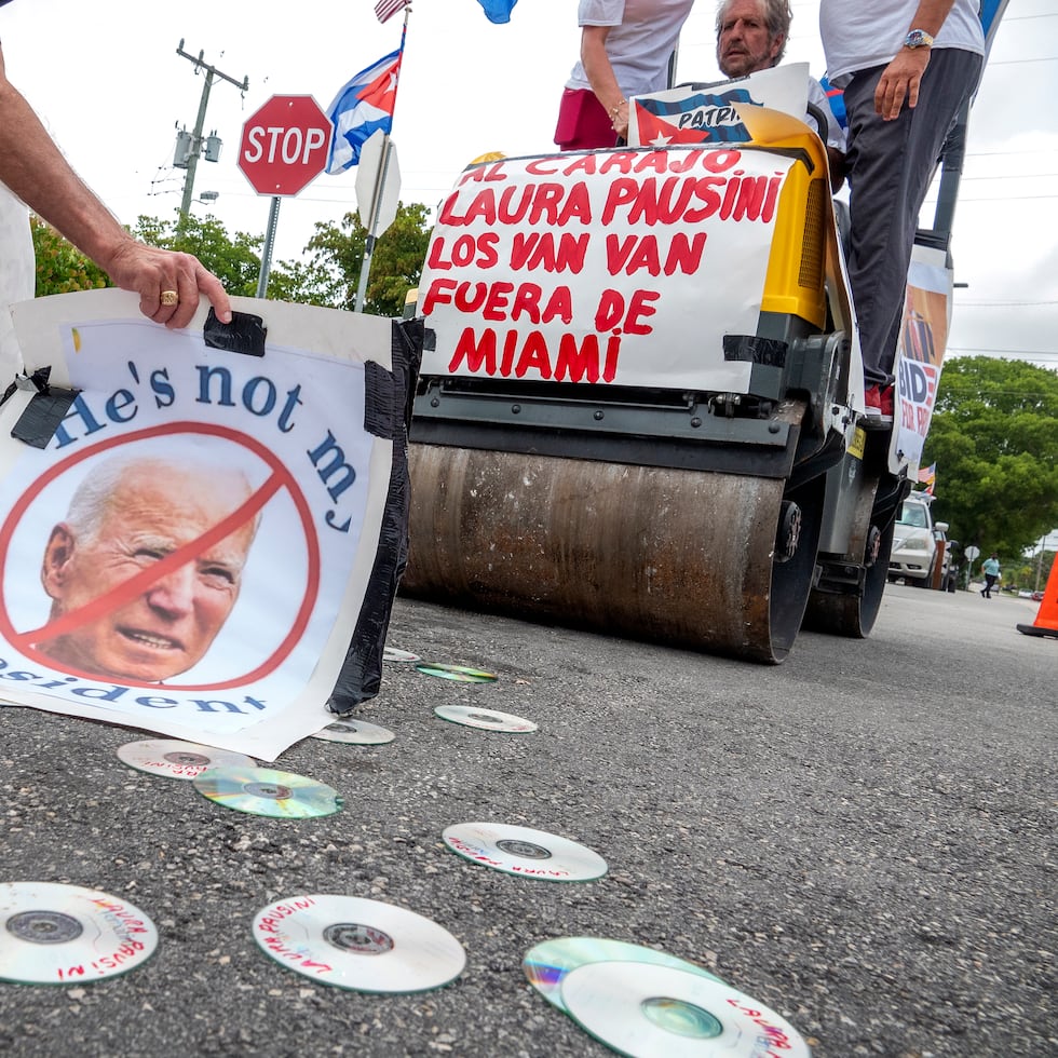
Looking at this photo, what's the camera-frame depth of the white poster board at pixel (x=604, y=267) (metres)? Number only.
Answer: 3.83
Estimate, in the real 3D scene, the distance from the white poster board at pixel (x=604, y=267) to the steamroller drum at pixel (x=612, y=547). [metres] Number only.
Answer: 0.67
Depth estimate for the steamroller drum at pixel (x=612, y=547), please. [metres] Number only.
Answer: 3.74
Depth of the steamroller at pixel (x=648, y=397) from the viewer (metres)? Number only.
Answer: 3.80
